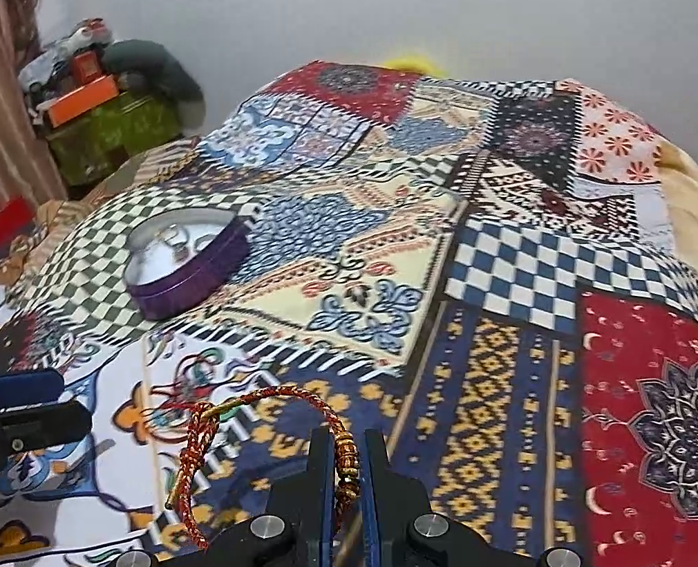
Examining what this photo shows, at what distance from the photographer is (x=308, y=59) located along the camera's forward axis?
4.679ft

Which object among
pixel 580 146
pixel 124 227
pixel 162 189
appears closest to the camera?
pixel 124 227

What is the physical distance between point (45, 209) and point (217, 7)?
101.2 centimetres

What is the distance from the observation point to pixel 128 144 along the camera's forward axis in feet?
4.846

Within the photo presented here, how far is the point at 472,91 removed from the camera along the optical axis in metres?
0.675

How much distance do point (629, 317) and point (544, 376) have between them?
0.289 ft

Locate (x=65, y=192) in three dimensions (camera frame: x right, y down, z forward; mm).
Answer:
(-1283, -459, 1621)

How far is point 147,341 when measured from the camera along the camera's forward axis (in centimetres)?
22.5

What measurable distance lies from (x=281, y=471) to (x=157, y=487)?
53 millimetres

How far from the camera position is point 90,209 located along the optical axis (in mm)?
942

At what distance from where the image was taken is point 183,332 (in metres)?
0.227

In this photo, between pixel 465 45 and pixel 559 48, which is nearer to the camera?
pixel 559 48

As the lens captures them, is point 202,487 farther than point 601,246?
No

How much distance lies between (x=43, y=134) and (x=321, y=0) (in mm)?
1249

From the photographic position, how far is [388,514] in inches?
3.10

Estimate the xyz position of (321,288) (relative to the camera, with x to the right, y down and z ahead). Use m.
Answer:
(-0.016, 0.003, 0.240)

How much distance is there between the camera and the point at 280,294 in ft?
0.784

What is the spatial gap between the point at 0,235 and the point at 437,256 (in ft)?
4.342

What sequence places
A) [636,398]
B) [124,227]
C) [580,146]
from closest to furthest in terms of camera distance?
1. [636,398]
2. [124,227]
3. [580,146]

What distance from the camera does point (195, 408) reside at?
0.186 metres

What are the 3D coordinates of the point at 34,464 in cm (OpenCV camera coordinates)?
(-15.4, 8.2, 15.2)

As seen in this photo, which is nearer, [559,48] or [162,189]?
[162,189]

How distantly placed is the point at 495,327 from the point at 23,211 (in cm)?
139.0
